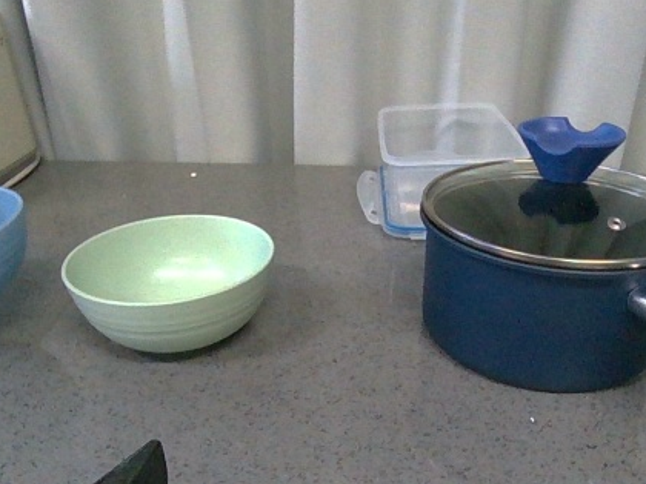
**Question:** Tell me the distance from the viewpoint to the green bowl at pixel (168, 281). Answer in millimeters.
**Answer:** 453 millimeters.

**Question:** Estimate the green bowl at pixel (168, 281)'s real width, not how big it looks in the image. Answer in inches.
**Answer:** 4.8 inches.

